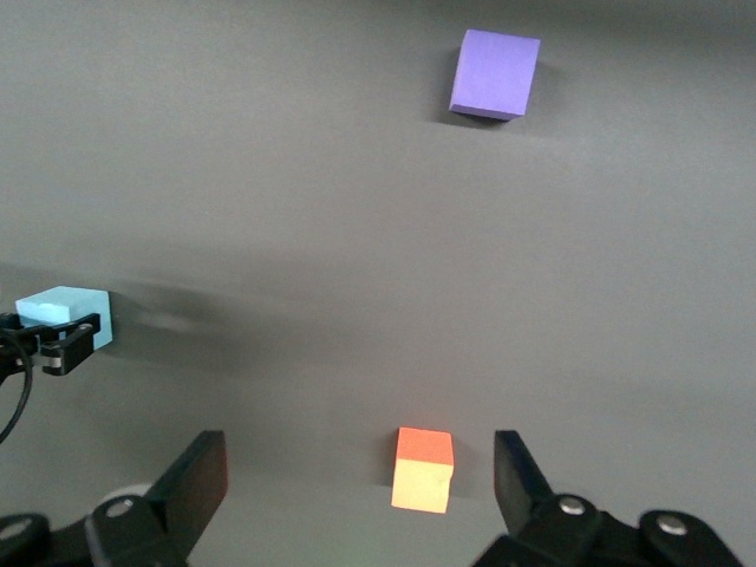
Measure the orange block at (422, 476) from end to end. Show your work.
Real size ≈ 8.4 cm
Opposite edges: (419, 509), (428, 430)
Size in pixels = √((428 − 419)² + (509 − 430)²) = 80 px
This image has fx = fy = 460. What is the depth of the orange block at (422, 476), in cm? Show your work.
Distance from the camera = focal length × real size ÷ size in pixels = 460 × 8.4 ÷ 80 = 48.3 cm
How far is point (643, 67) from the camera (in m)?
0.422
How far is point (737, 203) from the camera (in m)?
0.446
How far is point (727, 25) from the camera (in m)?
0.409
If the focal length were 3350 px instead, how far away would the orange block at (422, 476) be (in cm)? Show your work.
Distance from the camera = focal length × real size ÷ size in pixels = 3350 × 8.4 ÷ 80 = 351.8 cm
